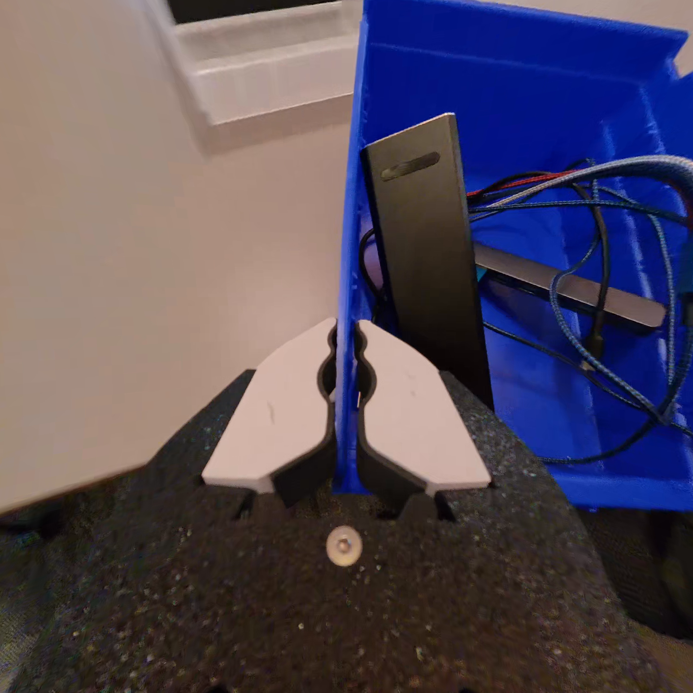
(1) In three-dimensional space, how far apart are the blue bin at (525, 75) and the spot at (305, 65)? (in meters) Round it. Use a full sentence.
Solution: The vector from the blue bin at (525, 75) to the spot at (305, 65) has a length of 0.17 m.
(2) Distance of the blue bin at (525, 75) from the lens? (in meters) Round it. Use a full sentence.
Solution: The blue bin at (525, 75) lies at roughly 0.21 m from the camera.
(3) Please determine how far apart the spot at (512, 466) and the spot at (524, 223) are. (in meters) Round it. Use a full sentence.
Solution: The distance separating the spot at (512, 466) and the spot at (524, 223) is roughly 0.26 m.
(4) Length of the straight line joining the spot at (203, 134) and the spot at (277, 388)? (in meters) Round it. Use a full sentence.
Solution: Taking depth into account, the spot at (203, 134) and the spot at (277, 388) are 0.29 m apart.
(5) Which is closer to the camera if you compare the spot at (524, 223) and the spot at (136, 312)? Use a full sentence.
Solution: Between the spot at (524, 223) and the spot at (136, 312), the one closer to the camera is the spot at (136, 312).
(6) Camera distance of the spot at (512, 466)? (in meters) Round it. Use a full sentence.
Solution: The spot at (512, 466) appears at a camera distance of 0.07 m.
